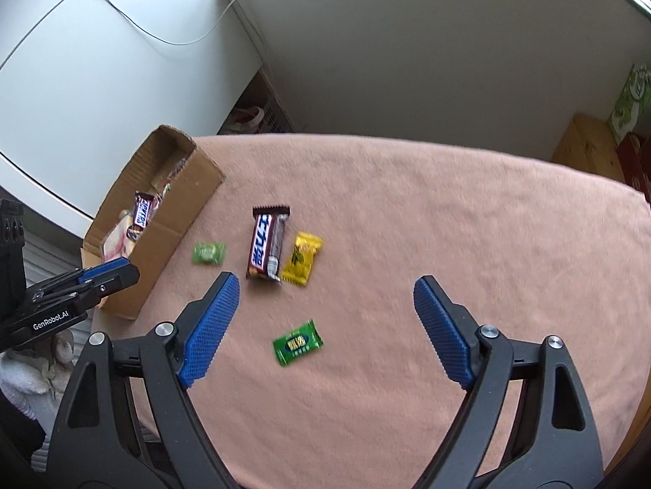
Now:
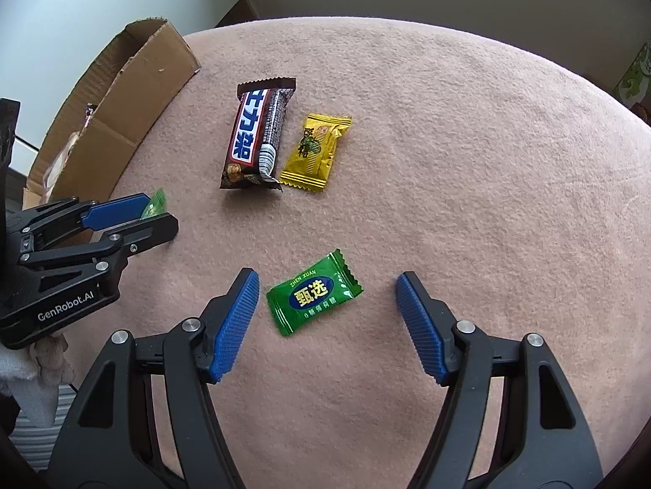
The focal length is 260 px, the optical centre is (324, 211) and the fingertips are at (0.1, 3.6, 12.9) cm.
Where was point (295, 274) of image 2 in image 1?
[288, 332]
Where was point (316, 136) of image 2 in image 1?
[301, 252]
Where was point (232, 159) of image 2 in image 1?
[251, 264]
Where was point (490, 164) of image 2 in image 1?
[414, 265]
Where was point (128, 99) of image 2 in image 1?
[174, 205]
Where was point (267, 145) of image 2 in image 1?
[272, 257]
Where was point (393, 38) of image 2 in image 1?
[361, 163]
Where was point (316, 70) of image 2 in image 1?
[305, 194]
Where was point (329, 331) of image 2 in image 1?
[306, 365]
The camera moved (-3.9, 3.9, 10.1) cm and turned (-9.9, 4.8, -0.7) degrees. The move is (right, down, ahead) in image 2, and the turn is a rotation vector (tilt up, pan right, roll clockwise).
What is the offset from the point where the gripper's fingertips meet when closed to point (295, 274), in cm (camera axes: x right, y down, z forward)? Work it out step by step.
Match in image 1: (288, 332)
Lens distortion: too large to triangulate
Estimated depth ~ 13.7 cm
Right of the camera = (x - centre x) * depth / focal length = (295 - 324) * 13.7 / 260 = -1.5 cm
Down from the camera = (y - centre y) * depth / focal length = (274 - 211) * 13.7 / 260 = 3.3 cm
From the fingertips = (right, down, depth) - fingertips = (-1.5, 3.3, 13.7) - (0.1, 3.6, 12.9) = (-1.6, -0.3, 0.8) cm
If I closed now, would that point be between the fingertips? maybe
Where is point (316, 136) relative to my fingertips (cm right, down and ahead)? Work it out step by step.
Match in image 1: (301, 252)
Lens distortion: small
Without the rotation = (301, 252) rotated by (9.9, -4.8, 0.7) degrees = (279, 206)
Parallax in y = 206 - 136 = 70 px
Pixels from centre = 206 - 211 = -5 px
Depth = (focal length * move down - pixels from centre * move ahead) / parallax = (260 * 3.9 - (-5) * 10.1) / 70 = (1014 - (-50.5)) / 70 = 1064.5 / 70 = 15.2 cm
Right of the camera = (x - centre x) * depth / focal length = (316 - 324) * 15.2 / 260 = -0.5 cm
Down from the camera = (y - centre y) * depth / focal length = (136 - 211) * 15.2 / 260 = -4.4 cm
From the fingertips = (right, down, depth) - fingertips = (-0.5, -4.4, 15.2) - (0.1, 3.6, 12.9) = (-0.6, -8.0, 2.3) cm
If I closed now, would that point be between the fingertips? no
